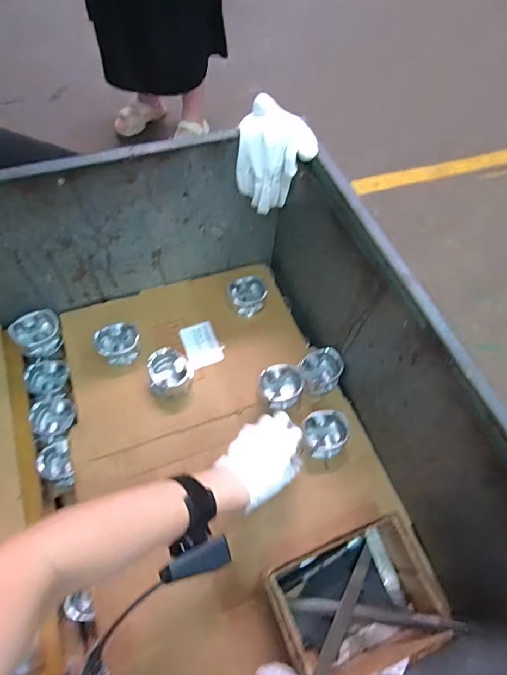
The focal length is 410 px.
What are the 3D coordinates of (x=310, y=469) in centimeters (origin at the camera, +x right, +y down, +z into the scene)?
(9.6, 22.1, 67.8)

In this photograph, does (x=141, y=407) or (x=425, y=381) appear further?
(x=141, y=407)

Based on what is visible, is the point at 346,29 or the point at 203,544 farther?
the point at 346,29

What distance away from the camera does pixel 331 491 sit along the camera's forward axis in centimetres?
66.8

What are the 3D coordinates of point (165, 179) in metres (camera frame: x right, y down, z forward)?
(-0.138, -0.249, 0.638)

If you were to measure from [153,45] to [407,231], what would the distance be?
1165 millimetres

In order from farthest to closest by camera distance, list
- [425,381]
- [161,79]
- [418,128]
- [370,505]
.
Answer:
[418,128], [161,79], [370,505], [425,381]

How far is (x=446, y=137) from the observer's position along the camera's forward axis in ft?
5.66

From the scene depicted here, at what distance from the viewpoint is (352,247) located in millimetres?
570

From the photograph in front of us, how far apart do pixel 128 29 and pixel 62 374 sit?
49.30 inches

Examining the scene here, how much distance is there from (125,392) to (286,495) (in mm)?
327

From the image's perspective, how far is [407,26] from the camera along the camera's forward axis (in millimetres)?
1451

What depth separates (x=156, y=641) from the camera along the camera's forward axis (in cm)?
55.8

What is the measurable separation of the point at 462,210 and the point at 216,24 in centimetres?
112.5

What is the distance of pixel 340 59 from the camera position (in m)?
1.67

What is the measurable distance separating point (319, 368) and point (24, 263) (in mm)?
536

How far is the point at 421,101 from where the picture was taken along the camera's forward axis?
1.58 meters

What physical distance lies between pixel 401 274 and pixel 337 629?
1.486 feet

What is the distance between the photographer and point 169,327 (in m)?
0.80

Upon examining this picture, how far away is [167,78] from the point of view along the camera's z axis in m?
1.50

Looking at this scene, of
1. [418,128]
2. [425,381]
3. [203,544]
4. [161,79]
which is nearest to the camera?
[203,544]

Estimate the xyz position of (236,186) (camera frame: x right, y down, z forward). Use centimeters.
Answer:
(-2.8, -25.9, 69.7)

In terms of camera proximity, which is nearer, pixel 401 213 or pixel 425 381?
pixel 425 381
